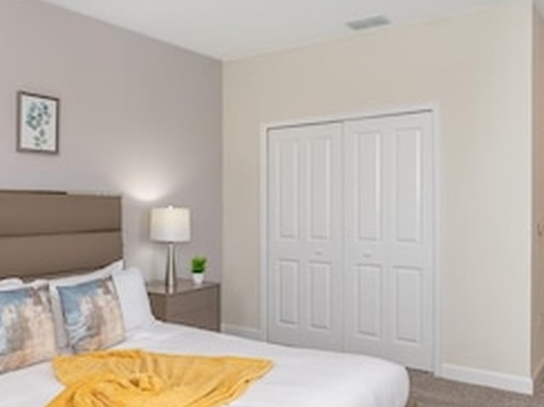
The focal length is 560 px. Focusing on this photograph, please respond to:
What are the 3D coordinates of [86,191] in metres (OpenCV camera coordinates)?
(-1.36, -0.09, 3.90)

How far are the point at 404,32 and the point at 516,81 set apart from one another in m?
0.90

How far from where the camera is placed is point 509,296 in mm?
4213

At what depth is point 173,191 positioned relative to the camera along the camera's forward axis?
4.81 meters

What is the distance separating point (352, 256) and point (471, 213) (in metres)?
0.99

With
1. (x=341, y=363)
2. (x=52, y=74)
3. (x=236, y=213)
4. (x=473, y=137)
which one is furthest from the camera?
(x=236, y=213)

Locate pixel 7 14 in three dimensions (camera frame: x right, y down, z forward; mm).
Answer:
(-1686, -1199, 3374)

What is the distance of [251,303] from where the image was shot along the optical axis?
5364mm

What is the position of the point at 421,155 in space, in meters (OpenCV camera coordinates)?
(1.09, -0.36, 4.57)

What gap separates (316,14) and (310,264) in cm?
210

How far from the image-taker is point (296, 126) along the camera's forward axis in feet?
16.8

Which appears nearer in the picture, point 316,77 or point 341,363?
point 341,363

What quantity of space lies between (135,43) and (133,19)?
0.31 metres

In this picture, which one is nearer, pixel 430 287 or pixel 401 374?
pixel 401 374

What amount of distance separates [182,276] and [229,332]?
3.16 ft

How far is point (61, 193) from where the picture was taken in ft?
11.6

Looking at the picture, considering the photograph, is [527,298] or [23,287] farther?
[527,298]

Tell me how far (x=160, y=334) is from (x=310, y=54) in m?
2.89

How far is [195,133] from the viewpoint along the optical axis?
5114 mm

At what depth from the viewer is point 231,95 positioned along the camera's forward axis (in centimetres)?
545

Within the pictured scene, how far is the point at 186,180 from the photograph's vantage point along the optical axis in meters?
4.98

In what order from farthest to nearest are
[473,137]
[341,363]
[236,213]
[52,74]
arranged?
1. [236,213]
2. [473,137]
3. [52,74]
4. [341,363]

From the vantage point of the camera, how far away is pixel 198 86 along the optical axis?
515 cm
